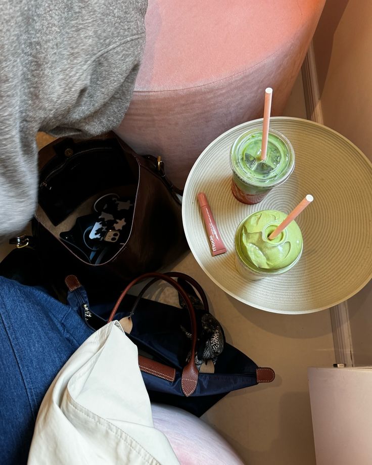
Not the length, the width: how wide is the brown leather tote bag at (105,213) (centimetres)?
31.1 centimetres.
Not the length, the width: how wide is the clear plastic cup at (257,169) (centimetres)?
9.3 centimetres.
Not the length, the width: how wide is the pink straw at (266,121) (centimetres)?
0.8 centimetres.
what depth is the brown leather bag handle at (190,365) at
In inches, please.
36.4 inches.
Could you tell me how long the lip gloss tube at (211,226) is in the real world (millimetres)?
104 millimetres.
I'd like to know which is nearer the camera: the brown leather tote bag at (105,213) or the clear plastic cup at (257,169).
The clear plastic cup.
